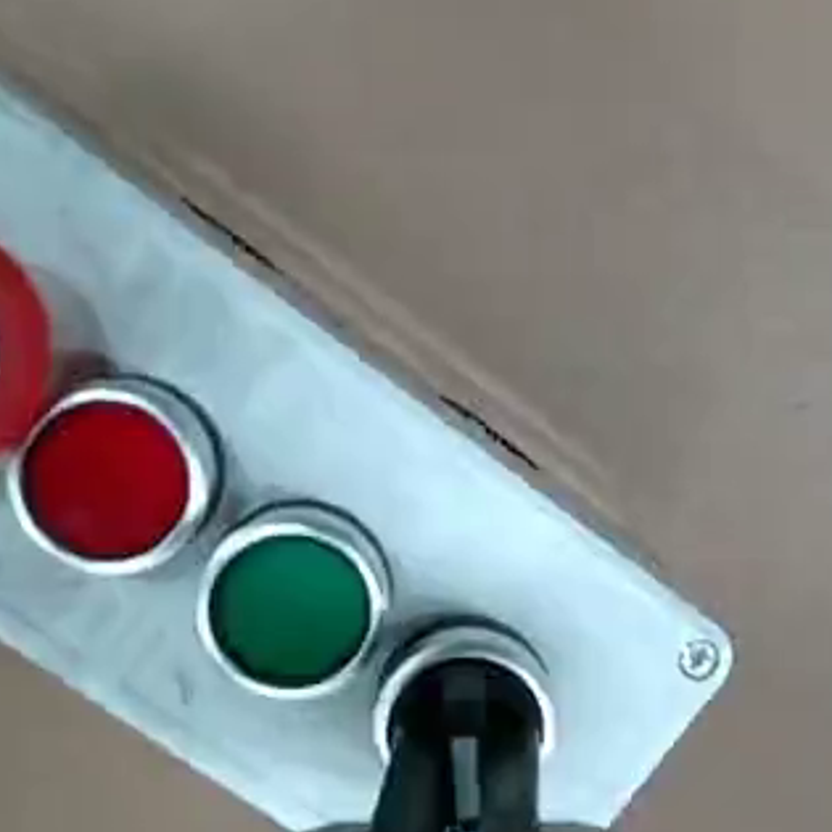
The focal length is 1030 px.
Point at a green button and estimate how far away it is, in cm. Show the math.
Pixel: (291, 600)
Endpoints: (209, 612), (371, 612)
Size in pixels = 371 - 209 = 162 px
Physical size ~ 2.4 cm
Distance = focal length * physical size / size in pixels = 1030 * 2.4 / 162 = 15.3 cm
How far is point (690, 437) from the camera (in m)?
0.24
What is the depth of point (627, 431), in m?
0.23
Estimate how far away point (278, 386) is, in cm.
15.8
